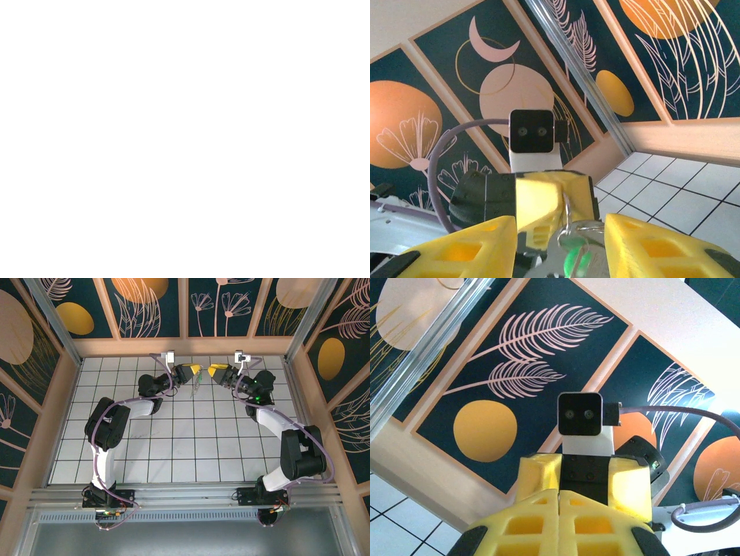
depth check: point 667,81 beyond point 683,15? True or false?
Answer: True
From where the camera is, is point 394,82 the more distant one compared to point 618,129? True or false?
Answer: False
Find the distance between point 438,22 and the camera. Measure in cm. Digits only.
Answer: 71.5
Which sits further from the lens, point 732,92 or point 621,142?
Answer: point 621,142
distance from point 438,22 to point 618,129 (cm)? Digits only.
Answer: 70.0
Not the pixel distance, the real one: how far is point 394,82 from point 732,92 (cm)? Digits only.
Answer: 86.1
